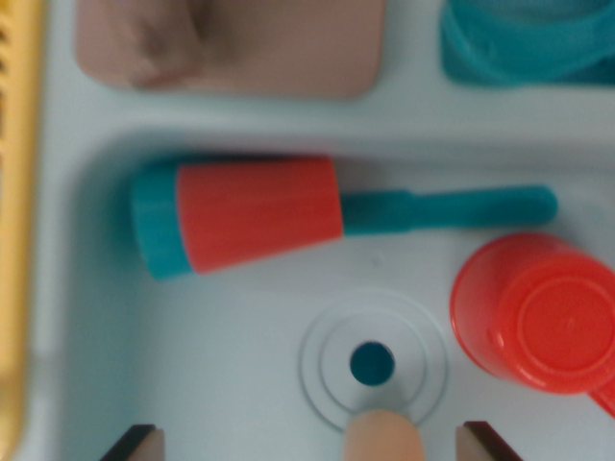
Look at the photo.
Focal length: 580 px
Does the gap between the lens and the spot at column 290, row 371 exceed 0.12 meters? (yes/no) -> yes
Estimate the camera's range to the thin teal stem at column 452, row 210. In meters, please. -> 0.229 meters
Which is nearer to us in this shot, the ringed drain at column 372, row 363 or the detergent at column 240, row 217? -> the detergent
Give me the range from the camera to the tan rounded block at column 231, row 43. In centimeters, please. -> 15.4 centimeters
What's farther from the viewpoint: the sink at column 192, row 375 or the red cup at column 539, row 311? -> the sink
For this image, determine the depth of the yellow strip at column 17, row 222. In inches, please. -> 6.7 inches
